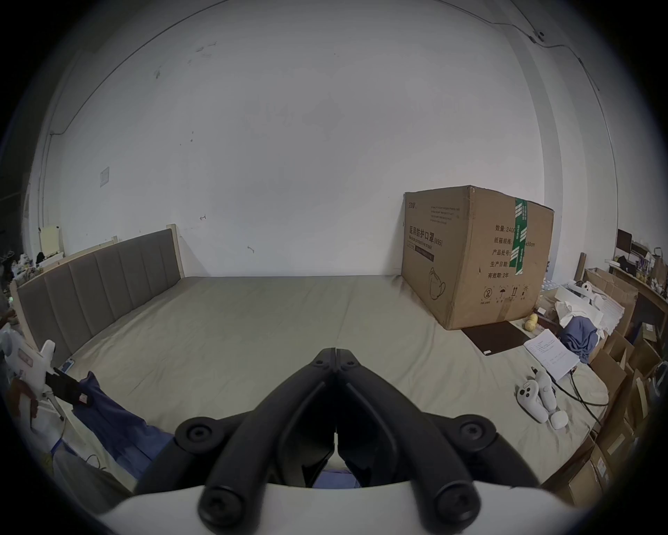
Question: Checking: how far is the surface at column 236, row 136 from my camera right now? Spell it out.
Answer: thirty-seven inches

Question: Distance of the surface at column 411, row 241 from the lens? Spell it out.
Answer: forty inches

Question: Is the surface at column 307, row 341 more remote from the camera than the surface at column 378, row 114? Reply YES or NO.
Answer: NO

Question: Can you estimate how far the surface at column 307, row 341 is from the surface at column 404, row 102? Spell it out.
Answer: fifty-three inches

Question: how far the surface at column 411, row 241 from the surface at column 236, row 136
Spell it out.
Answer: forty-eight inches

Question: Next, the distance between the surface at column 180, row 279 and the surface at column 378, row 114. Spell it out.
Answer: sixty-five inches

